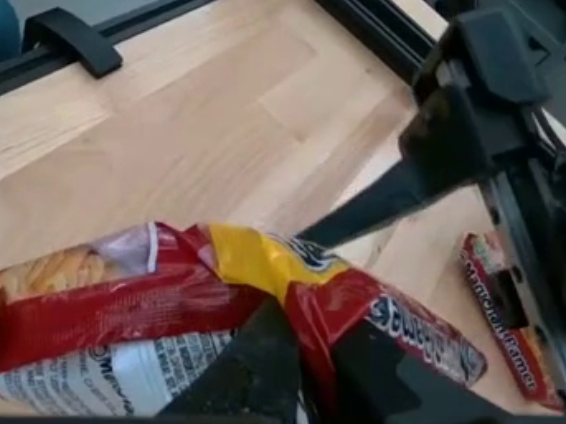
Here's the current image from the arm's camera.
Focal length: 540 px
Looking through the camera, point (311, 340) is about 8 centimetres away.
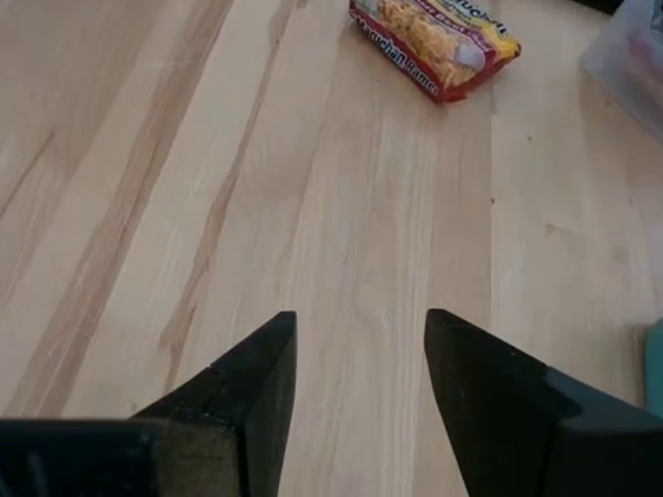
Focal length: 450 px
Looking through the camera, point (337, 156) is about 32 centimetres away.
